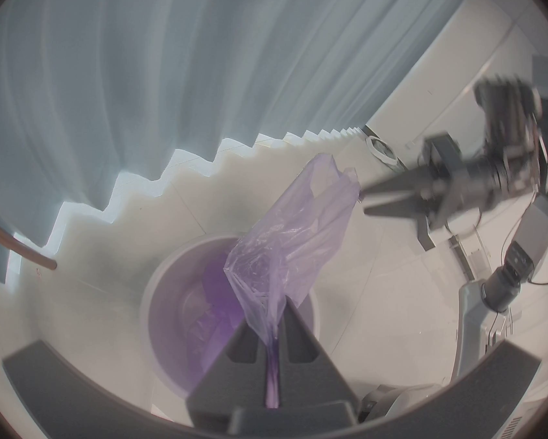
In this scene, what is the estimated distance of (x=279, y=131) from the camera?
0.73 m

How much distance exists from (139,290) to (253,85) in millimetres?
651

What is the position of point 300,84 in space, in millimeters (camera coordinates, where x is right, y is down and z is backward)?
(105, -519, -533)

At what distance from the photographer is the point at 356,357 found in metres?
0.44

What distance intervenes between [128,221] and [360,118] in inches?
73.65

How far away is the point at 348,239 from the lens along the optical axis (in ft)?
2.23

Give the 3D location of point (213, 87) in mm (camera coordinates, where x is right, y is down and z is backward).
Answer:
(-145, -320, -327)

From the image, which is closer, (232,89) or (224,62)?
(224,62)

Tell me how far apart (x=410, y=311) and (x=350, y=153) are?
109.6cm

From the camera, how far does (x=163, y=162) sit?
0.39 metres

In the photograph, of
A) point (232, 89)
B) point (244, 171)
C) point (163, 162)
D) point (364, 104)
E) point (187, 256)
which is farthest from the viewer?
point (364, 104)

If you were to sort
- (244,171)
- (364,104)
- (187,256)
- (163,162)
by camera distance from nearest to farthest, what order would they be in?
(187,256)
(163,162)
(244,171)
(364,104)

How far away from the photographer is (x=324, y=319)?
0.47m

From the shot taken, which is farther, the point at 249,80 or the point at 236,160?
the point at 236,160

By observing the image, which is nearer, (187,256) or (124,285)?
(187,256)

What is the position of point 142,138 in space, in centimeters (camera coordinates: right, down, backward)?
(-29.3, -17.9, -28.9)

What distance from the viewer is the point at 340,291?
1.771 feet

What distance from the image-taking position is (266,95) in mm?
471

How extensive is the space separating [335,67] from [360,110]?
81.8cm

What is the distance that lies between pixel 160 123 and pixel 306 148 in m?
0.77

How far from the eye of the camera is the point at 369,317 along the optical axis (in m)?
0.53

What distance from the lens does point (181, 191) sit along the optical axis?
0.47 meters

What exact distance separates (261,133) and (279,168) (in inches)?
7.31
